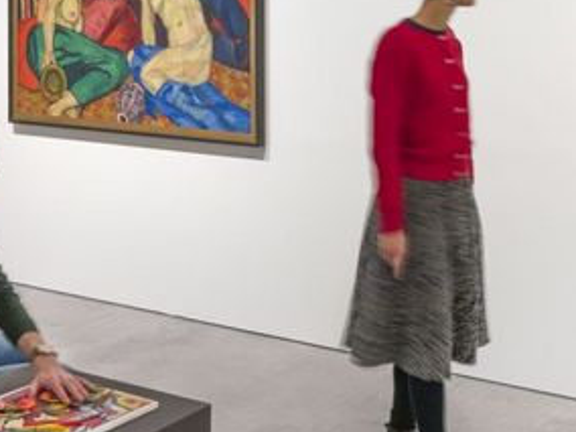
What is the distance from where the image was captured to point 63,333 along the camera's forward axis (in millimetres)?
5674

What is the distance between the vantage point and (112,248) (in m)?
6.19

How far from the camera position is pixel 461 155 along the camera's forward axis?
11.6 ft

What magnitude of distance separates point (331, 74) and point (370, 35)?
9.8 inches

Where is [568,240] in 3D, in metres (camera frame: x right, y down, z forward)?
(1.03, 0.09, 4.71)

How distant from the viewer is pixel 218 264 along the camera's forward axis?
579cm

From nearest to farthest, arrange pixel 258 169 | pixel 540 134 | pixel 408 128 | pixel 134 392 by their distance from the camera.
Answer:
pixel 134 392
pixel 408 128
pixel 540 134
pixel 258 169

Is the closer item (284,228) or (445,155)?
(445,155)

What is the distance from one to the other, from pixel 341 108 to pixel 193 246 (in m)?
1.03

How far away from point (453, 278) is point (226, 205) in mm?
2285

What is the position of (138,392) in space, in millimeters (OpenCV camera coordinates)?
(-323, 385, 2867)

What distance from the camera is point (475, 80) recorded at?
4859 millimetres

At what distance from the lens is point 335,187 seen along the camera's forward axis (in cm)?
536

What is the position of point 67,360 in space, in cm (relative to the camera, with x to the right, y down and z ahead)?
(-88, 58, 532)

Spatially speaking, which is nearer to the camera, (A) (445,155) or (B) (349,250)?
(A) (445,155)

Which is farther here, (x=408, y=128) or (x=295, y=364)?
(x=295, y=364)

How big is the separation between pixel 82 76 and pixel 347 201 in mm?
1544

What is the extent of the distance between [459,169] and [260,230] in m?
2.17

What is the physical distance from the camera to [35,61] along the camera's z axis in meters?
6.30

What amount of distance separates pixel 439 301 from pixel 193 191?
249 cm

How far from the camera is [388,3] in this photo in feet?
16.7

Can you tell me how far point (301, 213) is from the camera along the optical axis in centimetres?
548

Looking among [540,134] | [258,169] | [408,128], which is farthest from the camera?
[258,169]
